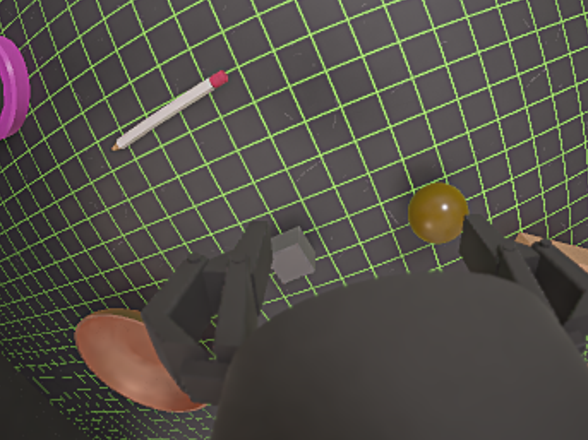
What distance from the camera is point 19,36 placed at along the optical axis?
0.22m

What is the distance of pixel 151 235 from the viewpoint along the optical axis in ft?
0.95

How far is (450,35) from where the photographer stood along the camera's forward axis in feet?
0.66

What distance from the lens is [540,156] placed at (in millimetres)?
236

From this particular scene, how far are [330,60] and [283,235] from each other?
0.13 metres

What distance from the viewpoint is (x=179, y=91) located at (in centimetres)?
23.2

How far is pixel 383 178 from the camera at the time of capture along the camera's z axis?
253mm

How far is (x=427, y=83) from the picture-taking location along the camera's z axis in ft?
0.71

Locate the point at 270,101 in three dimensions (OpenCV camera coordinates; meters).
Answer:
(-0.017, -0.077, 0.232)

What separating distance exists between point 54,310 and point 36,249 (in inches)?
3.33

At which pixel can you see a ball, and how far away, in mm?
(438,213), 220 mm

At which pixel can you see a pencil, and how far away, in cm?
(172, 110), 23.1 cm

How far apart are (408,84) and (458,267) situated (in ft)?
0.53

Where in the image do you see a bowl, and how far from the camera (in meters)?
(129, 360), 0.364 meters

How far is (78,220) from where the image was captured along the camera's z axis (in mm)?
290

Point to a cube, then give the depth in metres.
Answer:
[292,255], 0.255 metres

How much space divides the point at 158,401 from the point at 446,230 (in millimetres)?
346

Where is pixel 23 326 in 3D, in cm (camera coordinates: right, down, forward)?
(-35.2, 15.6, 38.1)
